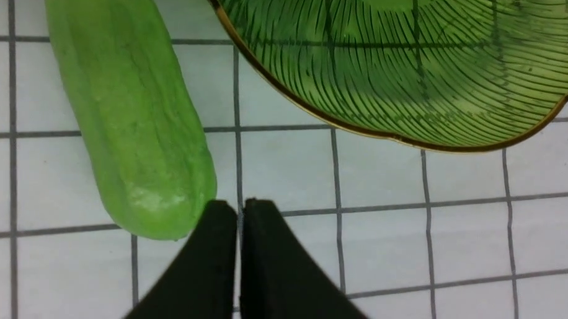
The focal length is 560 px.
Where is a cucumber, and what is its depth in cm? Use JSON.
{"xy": [137, 119], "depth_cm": 19.8}
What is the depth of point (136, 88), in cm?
20.0
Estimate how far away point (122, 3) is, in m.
0.203
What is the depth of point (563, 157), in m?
0.302
